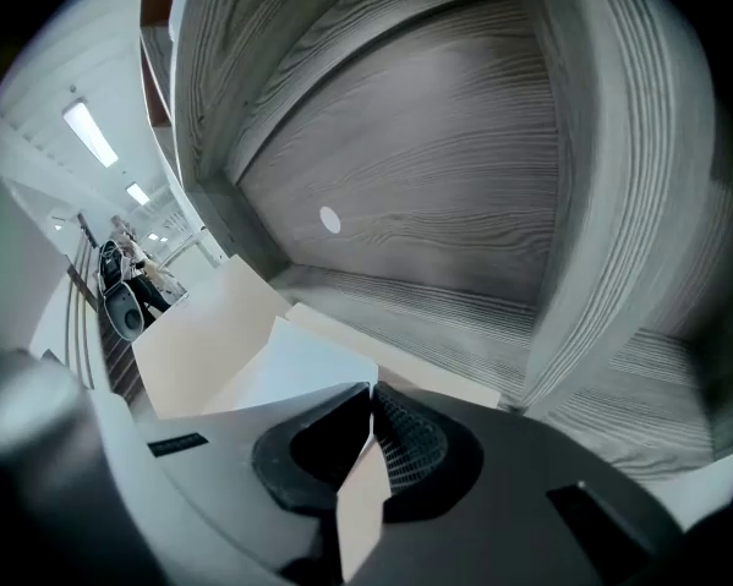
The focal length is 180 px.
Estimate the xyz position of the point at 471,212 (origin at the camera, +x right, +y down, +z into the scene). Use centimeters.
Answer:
(9.9, -7.7, 15.2)

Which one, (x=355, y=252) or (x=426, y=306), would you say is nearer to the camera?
(x=426, y=306)

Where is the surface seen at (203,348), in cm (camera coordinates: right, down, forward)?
(-28.4, 9.6, 25.4)

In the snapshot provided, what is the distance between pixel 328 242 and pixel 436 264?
0.211 m

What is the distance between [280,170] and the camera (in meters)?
0.271

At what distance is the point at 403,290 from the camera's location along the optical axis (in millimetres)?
274

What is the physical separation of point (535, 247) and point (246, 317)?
41.1 centimetres

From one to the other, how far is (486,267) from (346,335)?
16.5 centimetres

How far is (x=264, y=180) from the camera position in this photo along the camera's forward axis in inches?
12.48

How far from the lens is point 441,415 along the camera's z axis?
0.067 m

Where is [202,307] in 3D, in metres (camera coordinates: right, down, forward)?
(-0.325, 0.029, 0.295)

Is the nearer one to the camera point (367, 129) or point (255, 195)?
point (367, 129)

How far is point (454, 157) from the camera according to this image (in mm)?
126

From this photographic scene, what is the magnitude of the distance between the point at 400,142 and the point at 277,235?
1.415 ft

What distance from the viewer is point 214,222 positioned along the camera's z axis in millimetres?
386

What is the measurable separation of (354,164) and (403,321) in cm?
20.2

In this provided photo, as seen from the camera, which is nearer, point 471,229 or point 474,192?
point 474,192

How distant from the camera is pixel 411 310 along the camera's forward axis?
9.38 inches

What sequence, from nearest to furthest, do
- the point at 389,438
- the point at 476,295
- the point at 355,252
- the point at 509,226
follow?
the point at 389,438
the point at 509,226
the point at 476,295
the point at 355,252

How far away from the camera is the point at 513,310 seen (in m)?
0.175

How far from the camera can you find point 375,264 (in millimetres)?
303

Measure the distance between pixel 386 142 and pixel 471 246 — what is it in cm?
13.8

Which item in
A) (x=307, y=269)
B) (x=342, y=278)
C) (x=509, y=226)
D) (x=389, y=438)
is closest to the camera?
(x=389, y=438)
